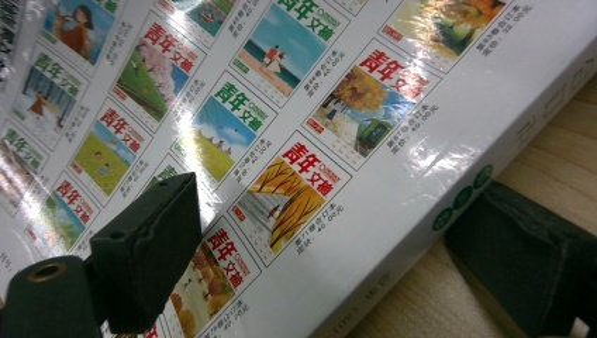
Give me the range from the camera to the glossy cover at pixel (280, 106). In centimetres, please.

9.4 centimetres.

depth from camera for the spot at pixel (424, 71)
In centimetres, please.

7.9 centimetres.

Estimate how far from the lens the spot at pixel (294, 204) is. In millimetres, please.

85 millimetres.

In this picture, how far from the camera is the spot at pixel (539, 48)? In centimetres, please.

7.1 centimetres.

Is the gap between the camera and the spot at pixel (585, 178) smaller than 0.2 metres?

Yes.

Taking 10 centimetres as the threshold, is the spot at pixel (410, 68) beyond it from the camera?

No.

